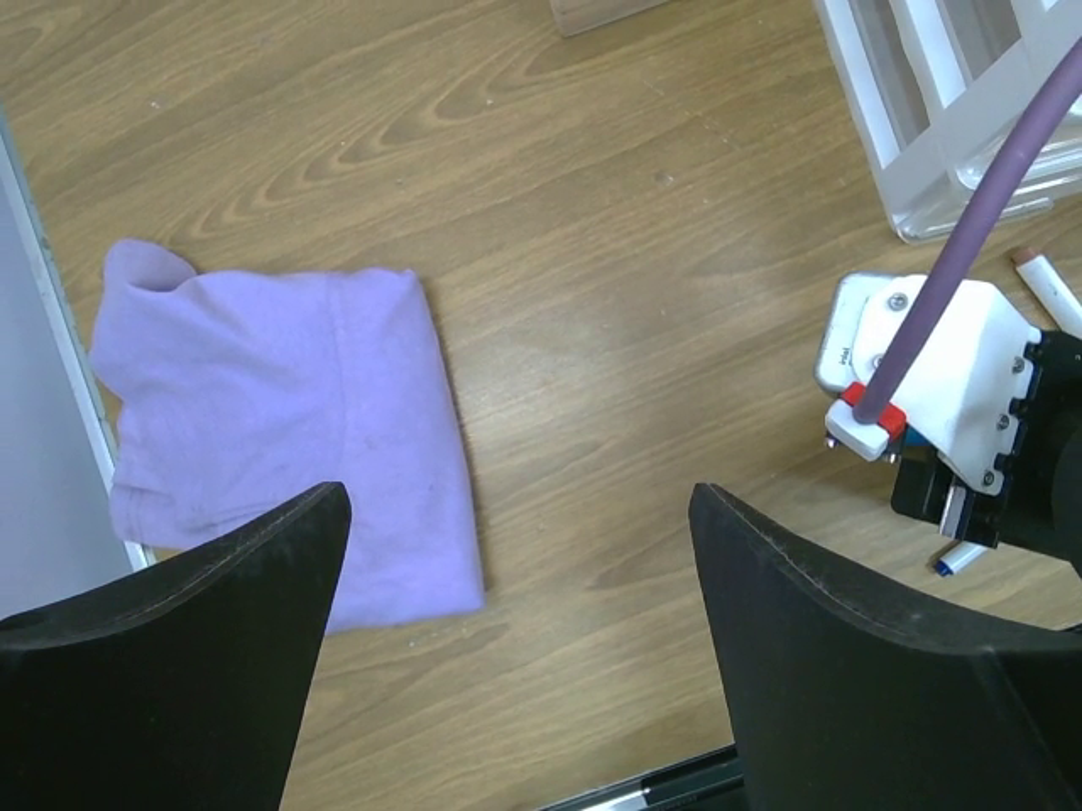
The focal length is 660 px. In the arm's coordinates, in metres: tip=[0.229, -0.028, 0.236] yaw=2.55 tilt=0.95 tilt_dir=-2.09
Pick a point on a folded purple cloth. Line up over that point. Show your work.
Folded purple cloth: pixel (281, 440)
Spot straight below the gripper: (576, 475)
Offset right in the picture ≈ -0.156 m
Offset up in the picture ≈ 0.019 m
Picture right, in the arm's axes = (cos(yaw), sin(yaw)) = (cos(2.55), sin(2.55)) = (-0.830, 0.558)
Picture up, in the arm's axes = (-sin(yaw), cos(yaw)) = (-0.558, -0.830)
Move = offset right * picture right + offset up * picture up = -0.156 * (-0.830, 0.558) + 0.019 * (-0.558, -0.830) = (0.119, -0.103) m
Target = tip + move = (0.229, -0.028) + (0.119, -0.103) = (0.348, -0.131) m
Length of the move = sqrt(0.119^2 + (-0.103)^2) = 0.157 m
Lined up to begin with (within 0.02 m)? 0.157 >= 0.02, so no
